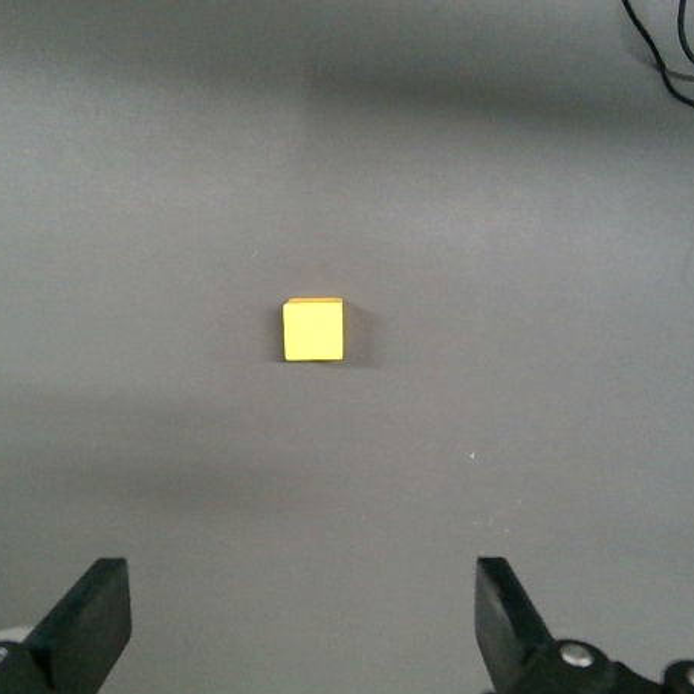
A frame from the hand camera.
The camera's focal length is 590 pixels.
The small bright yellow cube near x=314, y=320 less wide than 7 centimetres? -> yep
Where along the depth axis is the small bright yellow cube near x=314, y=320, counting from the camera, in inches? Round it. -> 20 inches
